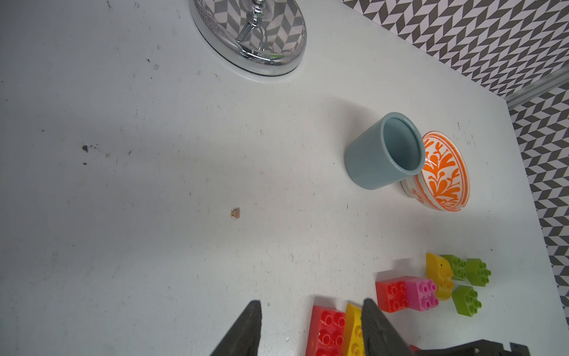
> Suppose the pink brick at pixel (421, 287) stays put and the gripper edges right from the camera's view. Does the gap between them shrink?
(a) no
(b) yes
(b)
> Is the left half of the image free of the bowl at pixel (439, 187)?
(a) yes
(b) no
(a)
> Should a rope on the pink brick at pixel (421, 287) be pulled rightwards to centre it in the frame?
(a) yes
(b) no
(b)
